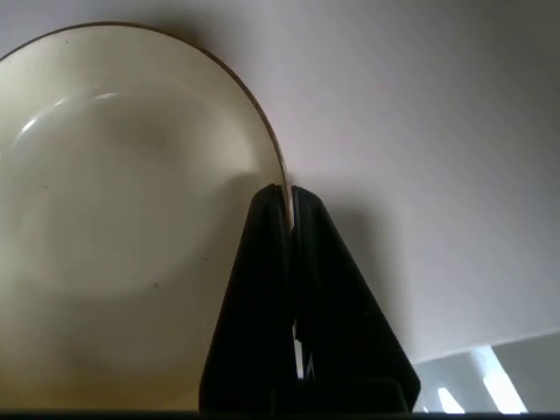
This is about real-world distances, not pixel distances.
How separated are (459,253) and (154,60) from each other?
132 mm

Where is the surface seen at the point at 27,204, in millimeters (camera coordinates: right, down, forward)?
(-107, -2, 156)

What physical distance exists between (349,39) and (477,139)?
0.063 m

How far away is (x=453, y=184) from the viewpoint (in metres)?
0.146

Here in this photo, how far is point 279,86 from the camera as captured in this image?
0.153 m

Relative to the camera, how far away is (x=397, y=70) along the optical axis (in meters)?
0.153

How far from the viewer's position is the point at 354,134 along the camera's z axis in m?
0.150

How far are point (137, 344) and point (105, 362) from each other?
0.54 inches

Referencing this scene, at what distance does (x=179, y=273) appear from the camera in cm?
15.5

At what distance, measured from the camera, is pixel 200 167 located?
0.494ft

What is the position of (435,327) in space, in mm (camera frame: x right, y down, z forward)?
(56, 42, 143)

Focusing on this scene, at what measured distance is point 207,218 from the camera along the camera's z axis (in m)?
0.152

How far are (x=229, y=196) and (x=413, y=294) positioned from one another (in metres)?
0.077

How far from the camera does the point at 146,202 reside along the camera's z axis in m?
0.155

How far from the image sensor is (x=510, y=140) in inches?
5.80

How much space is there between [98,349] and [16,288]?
0.043m

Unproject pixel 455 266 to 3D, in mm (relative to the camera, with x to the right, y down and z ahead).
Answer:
(63, 20, 141)

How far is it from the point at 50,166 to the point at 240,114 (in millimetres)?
86
